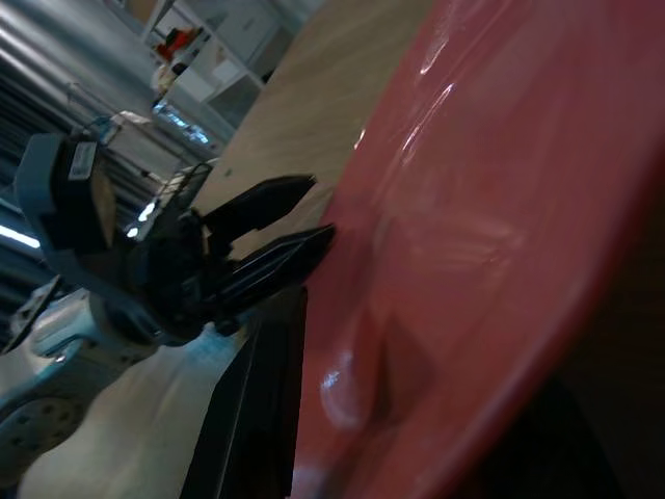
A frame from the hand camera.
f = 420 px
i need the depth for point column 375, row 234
The camera is 19 centimeters from point column 375, row 234.
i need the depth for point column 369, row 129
The camera is 23 centimeters from point column 369, row 129.
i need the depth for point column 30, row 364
The camera is 23 centimeters from point column 30, row 364.
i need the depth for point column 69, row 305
The camera is 23 centimeters from point column 69, row 305.
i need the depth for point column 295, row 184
The camera is 25 centimeters from point column 295, row 184.
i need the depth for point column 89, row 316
The camera is 22 centimeters from point column 89, row 316.
